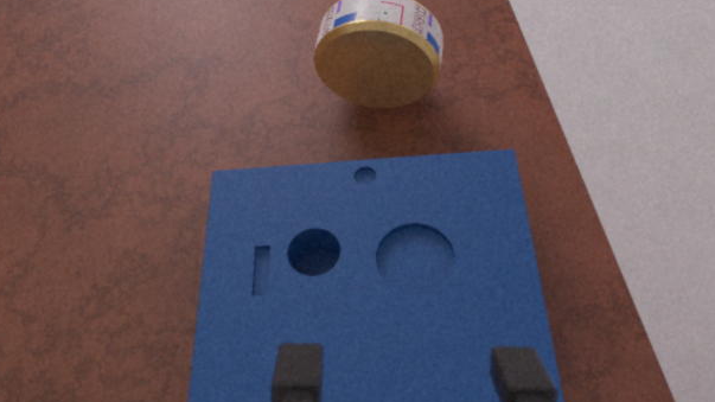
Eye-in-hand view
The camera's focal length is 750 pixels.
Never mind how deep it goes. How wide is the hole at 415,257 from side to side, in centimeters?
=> 4
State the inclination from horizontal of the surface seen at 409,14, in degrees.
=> 32
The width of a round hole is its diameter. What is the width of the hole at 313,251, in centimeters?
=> 3
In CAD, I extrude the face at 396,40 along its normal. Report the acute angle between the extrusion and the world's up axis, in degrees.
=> 89
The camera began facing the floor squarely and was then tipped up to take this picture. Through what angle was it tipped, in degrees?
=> 33
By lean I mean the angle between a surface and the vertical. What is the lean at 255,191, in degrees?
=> 90
